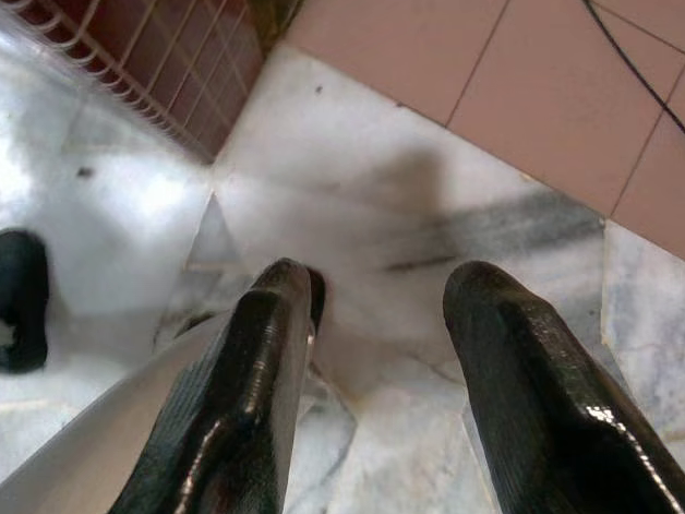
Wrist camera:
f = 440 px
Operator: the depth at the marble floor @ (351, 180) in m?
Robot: 0.657
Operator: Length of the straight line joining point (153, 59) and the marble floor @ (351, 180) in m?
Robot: 0.343
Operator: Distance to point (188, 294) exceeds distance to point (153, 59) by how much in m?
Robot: 0.279
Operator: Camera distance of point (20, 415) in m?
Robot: 0.629
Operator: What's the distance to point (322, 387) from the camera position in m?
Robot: 0.656
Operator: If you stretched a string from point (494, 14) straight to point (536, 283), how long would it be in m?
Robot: 0.415
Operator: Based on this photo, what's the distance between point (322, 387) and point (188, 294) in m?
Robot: 0.239
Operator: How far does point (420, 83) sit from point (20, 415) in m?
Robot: 0.754
